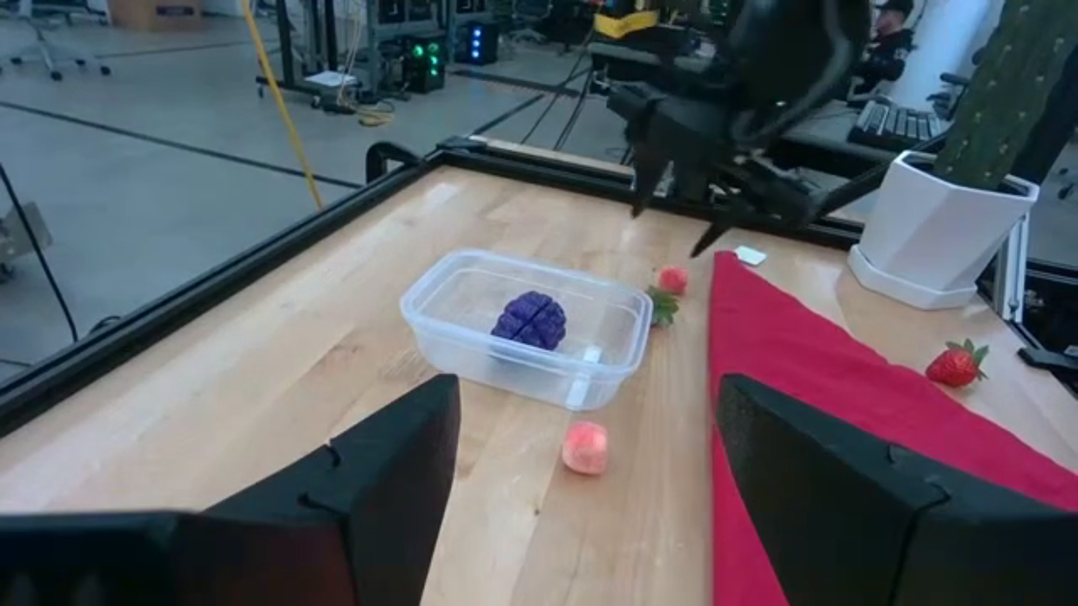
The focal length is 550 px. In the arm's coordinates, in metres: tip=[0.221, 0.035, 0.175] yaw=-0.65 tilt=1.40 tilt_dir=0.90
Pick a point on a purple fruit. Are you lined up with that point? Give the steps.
Purple fruit: at (529, 325)
Spot straight below the gripper: below the image
Offset right in the image ≈ -0.003 m
Offset up in the image ≈ 0.254 m
Image right, in the arm's axes = (cos(yaw), sin(yaw)) = (cos(-0.65), sin(-0.65)) = (0.796, -0.605)
Image up, in the arm's axes = (-sin(yaw), cos(yaw)) = (0.605, 0.796)
Move = offset right · image right + offset up · image up = -0.003 · (0.796, -0.605) + 0.254 · (0.605, 0.796) = (0.151, 0.204) m
Target = tip + move = (0.221, 0.035) + (0.151, 0.204) = (0.372, 0.239) m
Distance to move = √(0.151² + 0.204²) = 0.254 m
Lined up (within 0.02 m)? 0.254 ≥ 0.02, so no
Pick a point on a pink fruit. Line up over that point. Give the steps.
Pink fruit: at (585, 436)
Spot straight below the gripper: below the image
Offset right in the image ≈ 0.035 m
Offset up in the image ≈ 0.161 m
Image right, in the arm's axes = (cos(yaw), sin(yaw)) = (cos(-0.65), sin(-0.65)) = (0.796, -0.605)
Image up, in the arm's axes = (-sin(yaw), cos(yaw)) = (0.605, 0.796)
Move = offset right · image right + offset up · image up = 0.035 · (0.796, -0.605) + 0.161 · (0.605, 0.796) = (0.125, 0.107) m
Target = tip + move = (0.221, 0.035) + (0.125, 0.107) = (0.346, 0.142) m
Distance to move = √(0.125² + 0.107²) = 0.165 m
Already lined up (within 0.02 m)? 0.165 ≥ 0.02, so no
